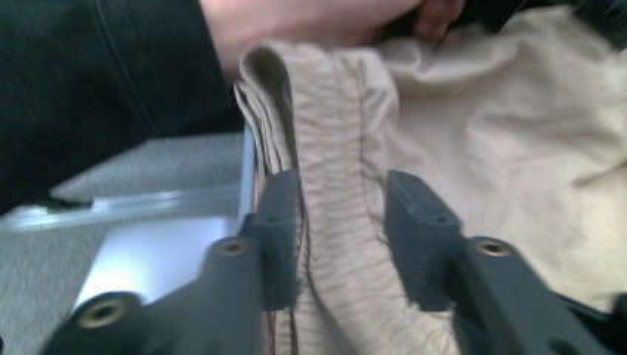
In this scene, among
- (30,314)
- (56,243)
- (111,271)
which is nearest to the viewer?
(111,271)

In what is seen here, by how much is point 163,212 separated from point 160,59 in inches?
40.69

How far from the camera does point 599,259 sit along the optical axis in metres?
0.179

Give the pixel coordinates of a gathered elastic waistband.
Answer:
[333, 148]

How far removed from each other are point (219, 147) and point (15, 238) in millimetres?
713

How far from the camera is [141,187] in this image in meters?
1.193

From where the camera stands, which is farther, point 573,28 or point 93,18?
point 573,28

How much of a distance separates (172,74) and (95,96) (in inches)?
1.78

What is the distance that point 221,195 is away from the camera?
114.1cm

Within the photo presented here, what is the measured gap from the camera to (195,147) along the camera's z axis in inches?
52.14

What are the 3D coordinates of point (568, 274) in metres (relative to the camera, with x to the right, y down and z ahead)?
(0.139, 0.053, 0.174)

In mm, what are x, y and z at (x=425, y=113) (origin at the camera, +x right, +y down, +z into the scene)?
(71, -40, 202)

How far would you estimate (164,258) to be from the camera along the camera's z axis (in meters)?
0.208

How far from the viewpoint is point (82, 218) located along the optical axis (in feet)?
3.545

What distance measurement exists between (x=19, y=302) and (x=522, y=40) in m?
1.235

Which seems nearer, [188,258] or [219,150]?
[188,258]

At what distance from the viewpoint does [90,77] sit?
0.178 m

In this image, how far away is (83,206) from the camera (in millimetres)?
1115
